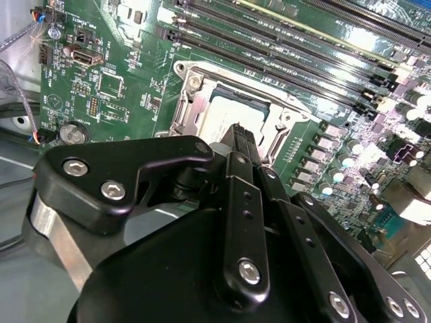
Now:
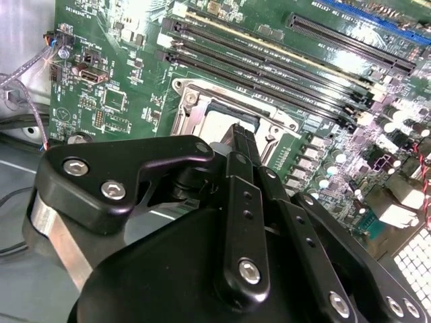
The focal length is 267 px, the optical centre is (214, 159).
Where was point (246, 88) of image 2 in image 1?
[255, 71]
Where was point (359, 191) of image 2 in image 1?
[377, 185]
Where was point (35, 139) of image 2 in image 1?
[25, 130]
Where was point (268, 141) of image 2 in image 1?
[278, 130]
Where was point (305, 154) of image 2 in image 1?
[318, 145]
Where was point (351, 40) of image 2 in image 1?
[373, 14]
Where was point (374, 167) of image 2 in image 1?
[395, 159]
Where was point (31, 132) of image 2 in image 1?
[21, 122]
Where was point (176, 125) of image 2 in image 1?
[178, 113]
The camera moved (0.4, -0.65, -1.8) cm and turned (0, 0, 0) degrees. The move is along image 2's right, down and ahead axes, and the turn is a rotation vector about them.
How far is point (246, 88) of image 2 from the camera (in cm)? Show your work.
Match in image 1: (255, 71)
Lens distortion: small
Corrected for the turn = (255, 71) rotated by (0, 0, 0) degrees = (255, 71)
Parallax in y = 71 - 88 = -17 px
Pixels from centre = 71 - 159 = -88 px
Depth = (focal length · move down - pixels from centre · move ahead) / parallax = (267 · (-0.65) - (-88) · (-1.8)) / (-17) = (-173.55 - 158.4) / (-17) = -331.95 / (-17) = 19.5 cm
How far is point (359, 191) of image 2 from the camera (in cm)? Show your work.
Match in image 1: (377, 185)
Lens distortion: small
Corrected for the turn = (377, 185) rotated by (0, 0, 0) degrees = (377, 185)
Parallax in x = 377 - 359 = 18 px
Pixels from centre = 377 - 214 = 163 px
Depth = (focal length · move right - pixels from centre · move ahead) / parallax = (267 · 0.4 - 163 · (-1.8)) / 18 = (106.8 - (-293.4)) / 18 = 400.2 / 18 = 22.2 cm
